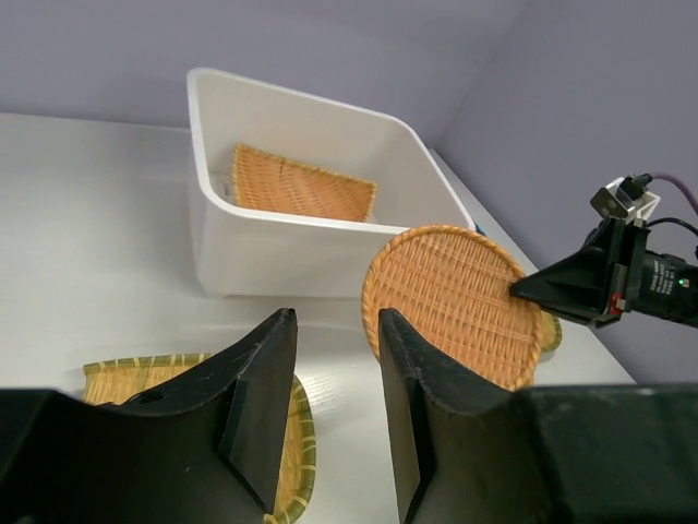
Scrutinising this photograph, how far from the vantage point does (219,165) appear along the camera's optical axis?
617 millimetres

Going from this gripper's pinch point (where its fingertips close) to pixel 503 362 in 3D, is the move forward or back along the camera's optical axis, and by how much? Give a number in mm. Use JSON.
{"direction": "forward", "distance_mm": 237}

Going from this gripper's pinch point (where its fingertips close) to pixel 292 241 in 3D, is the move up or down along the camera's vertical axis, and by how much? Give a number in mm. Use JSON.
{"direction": "up", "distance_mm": 43}

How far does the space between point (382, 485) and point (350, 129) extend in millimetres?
486

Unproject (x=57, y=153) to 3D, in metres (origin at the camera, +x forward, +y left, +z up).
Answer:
(0.555, 0.388, 0.151)

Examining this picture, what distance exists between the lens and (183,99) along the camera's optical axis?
26.79 inches

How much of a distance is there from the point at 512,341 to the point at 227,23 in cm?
58.8

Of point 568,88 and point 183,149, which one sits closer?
point 183,149

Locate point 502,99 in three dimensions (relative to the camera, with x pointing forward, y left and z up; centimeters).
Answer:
(93.5, -33.1, 37.1)

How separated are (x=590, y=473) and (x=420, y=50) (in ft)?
3.039

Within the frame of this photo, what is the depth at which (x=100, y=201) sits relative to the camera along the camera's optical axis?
533 millimetres

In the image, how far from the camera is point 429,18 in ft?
2.578

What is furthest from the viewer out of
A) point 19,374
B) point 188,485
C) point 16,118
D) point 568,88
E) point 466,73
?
point 466,73

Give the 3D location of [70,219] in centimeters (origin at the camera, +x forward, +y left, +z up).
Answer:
(49.8, 33.2, 5.7)

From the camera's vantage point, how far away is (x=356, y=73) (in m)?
0.806

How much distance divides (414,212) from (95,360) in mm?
446

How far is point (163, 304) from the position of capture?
1.567ft

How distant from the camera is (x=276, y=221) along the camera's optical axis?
0.394 metres

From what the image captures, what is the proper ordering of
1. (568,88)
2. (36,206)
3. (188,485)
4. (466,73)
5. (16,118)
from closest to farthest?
(188,485) → (36,206) → (16,118) → (568,88) → (466,73)

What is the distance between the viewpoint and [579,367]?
2.370ft

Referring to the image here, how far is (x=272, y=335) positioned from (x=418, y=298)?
11.61 inches

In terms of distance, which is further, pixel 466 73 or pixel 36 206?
pixel 466 73

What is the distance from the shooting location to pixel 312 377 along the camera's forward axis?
0.496 metres

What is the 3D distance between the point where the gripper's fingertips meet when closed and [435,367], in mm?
65

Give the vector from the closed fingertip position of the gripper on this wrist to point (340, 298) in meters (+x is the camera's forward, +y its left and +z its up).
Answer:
(0.426, 0.009, -0.025)

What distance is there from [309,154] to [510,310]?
1.301 ft

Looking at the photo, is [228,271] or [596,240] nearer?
[596,240]
